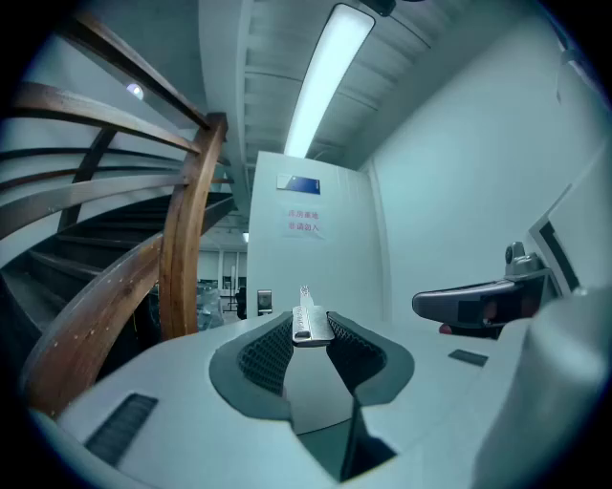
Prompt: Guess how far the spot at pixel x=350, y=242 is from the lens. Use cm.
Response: 90.8

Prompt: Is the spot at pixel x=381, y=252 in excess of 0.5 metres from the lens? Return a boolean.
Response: True

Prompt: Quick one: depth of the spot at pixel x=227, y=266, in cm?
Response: 375.6

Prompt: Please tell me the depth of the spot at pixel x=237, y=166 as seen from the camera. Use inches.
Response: 53.6

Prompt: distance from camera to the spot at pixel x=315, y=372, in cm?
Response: 59.2

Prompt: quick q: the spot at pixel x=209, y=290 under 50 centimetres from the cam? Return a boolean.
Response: False

